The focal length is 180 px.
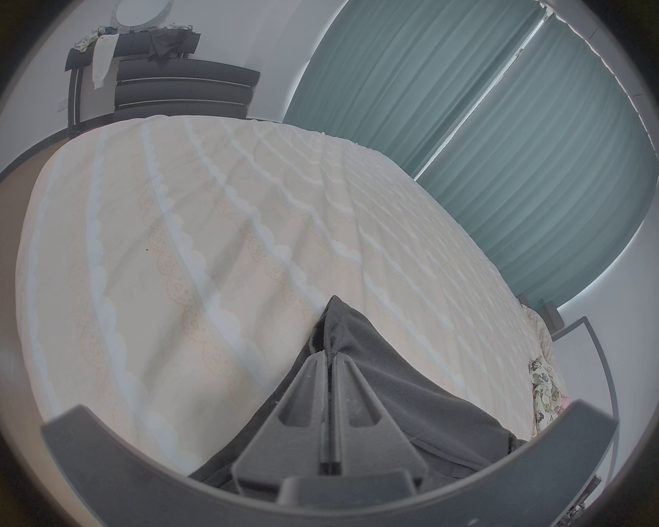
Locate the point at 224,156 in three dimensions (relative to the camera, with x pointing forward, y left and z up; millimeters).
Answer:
(231, 163, 167)

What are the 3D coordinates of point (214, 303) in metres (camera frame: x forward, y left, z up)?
(0.116, 0.084, -0.030)

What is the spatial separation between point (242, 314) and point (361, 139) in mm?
1737

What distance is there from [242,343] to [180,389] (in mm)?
50

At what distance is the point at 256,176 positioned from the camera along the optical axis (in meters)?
0.237

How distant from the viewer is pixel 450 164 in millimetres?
1095

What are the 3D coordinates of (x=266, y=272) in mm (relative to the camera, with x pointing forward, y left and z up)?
(153, 56, -8)

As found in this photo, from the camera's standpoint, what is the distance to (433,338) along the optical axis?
20.8cm

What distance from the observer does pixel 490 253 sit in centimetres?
116.7

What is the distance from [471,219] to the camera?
1168 millimetres

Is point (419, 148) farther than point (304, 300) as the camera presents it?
Yes

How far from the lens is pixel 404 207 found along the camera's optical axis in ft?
1.588

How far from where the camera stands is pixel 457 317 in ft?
0.896

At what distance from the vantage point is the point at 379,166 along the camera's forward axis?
0.691 metres

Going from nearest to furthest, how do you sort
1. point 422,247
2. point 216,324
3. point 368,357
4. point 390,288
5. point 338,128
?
point 216,324 → point 368,357 → point 390,288 → point 422,247 → point 338,128

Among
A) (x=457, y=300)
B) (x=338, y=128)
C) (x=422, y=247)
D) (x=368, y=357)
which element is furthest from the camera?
(x=338, y=128)

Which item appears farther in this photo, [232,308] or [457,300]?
[457,300]

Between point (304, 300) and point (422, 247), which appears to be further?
point (422, 247)

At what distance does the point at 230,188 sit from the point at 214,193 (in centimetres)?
2.4

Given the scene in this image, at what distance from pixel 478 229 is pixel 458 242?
2.842 feet

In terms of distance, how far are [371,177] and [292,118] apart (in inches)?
71.92

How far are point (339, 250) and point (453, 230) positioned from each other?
737mm

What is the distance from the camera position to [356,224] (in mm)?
269
